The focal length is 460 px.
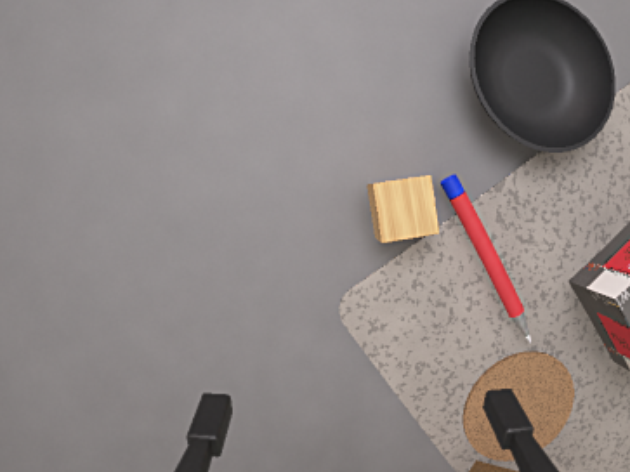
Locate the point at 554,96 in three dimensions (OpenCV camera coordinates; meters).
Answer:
(0.170, -0.100, 0.287)

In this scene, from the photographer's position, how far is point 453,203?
29.1 centimetres

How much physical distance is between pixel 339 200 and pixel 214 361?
0.14 m

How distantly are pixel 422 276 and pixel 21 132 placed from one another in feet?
1.04

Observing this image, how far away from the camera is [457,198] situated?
0.944ft

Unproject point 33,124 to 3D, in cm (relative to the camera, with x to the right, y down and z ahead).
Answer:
(-21.4, -8.4, 29.9)

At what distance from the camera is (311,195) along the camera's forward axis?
30.2 centimetres

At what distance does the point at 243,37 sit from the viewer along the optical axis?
0.29m

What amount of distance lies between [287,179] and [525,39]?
19.7cm

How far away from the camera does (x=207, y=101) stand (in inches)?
11.69

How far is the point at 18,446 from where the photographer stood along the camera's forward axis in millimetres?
326

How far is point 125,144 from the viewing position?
0.985 feet

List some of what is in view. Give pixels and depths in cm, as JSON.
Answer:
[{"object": "marker", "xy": [486, 252], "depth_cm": 29.1}, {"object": "block", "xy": [403, 209], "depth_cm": 26.7}, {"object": "coaster", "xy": [535, 391], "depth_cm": 30.8}, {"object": "bowl", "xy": [542, 72], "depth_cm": 28.6}]

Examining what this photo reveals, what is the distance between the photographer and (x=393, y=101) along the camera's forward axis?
0.970ft
